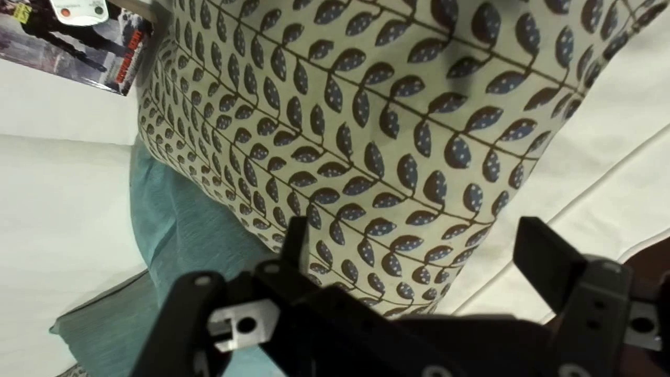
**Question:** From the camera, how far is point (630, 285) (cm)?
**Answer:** Looks like 11 centimeters.

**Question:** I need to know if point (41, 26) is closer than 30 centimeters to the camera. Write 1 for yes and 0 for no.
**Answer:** 0

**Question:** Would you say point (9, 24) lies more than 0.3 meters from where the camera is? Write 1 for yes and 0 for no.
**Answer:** 1

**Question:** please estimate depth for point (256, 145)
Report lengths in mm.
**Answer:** Estimated at 269 millimeters.

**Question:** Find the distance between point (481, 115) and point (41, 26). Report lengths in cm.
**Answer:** 43 centimeters or so.

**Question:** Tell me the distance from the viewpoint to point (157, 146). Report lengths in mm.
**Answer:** About 403 millimeters.

